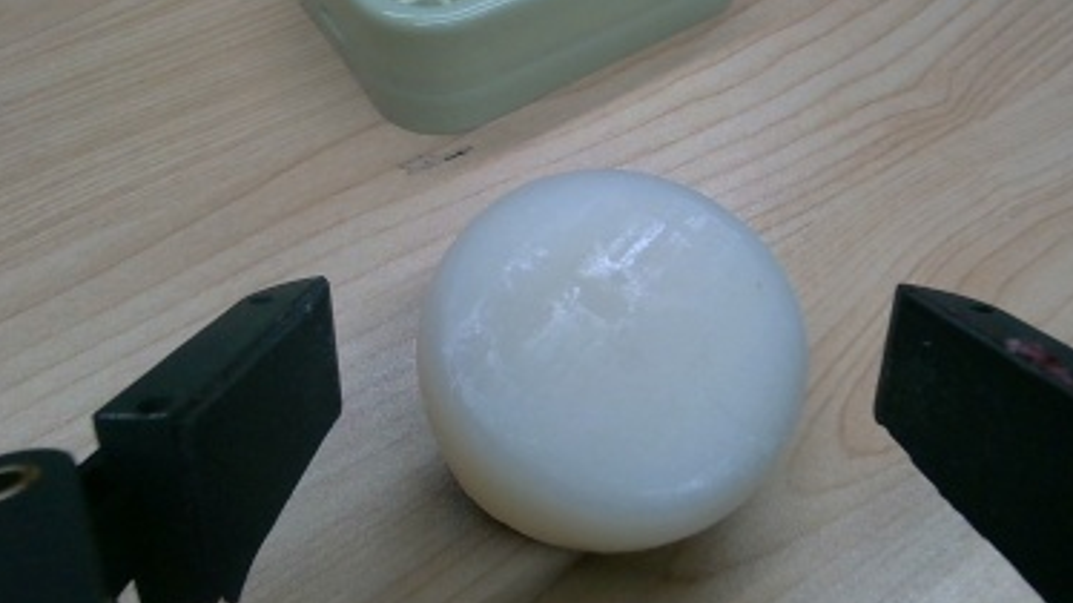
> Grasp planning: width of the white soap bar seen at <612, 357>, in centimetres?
~6.3 cm
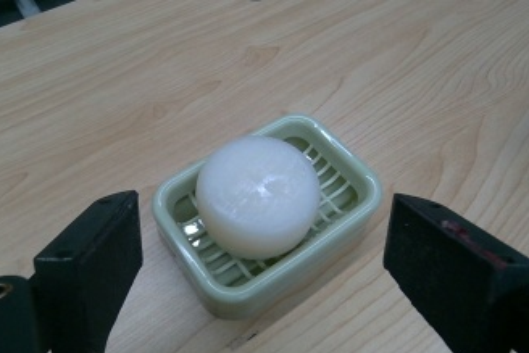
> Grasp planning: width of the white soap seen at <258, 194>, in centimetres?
~6.4 cm
